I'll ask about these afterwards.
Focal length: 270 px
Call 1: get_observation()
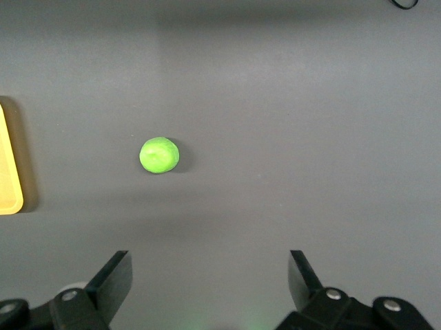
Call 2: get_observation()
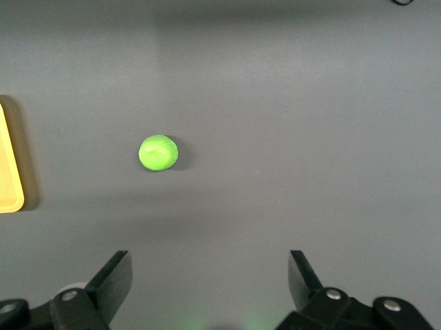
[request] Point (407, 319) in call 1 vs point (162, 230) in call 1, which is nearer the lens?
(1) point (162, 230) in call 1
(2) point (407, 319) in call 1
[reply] 2
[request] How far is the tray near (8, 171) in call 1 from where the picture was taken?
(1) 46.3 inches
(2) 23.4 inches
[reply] 2
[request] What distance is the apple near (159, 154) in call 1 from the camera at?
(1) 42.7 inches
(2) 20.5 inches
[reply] 2
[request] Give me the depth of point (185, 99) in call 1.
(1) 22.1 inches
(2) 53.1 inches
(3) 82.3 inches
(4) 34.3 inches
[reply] 1
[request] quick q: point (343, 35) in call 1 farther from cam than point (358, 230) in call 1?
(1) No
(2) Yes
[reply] 1
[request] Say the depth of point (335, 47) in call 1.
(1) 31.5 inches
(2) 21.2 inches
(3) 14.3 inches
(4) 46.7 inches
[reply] 2
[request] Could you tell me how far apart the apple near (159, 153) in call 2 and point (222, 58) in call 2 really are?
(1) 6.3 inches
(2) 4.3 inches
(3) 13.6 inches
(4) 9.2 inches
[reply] 4
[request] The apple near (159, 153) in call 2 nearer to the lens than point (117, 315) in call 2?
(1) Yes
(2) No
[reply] 1
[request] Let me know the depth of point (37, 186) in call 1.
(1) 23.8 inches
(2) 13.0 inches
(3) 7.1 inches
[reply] 1
